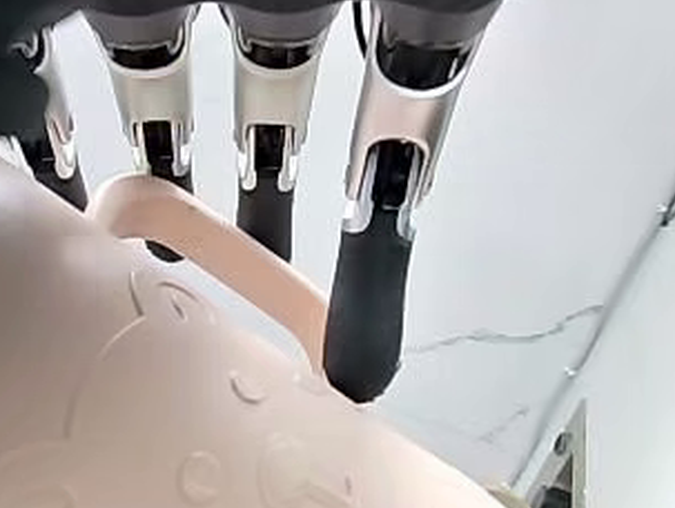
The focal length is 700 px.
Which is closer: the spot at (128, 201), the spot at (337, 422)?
the spot at (337, 422)

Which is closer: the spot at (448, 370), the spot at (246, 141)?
the spot at (246, 141)

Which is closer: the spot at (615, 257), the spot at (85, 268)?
the spot at (85, 268)

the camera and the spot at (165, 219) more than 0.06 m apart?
yes

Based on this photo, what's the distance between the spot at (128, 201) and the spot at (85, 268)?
About 0.044 m apart.

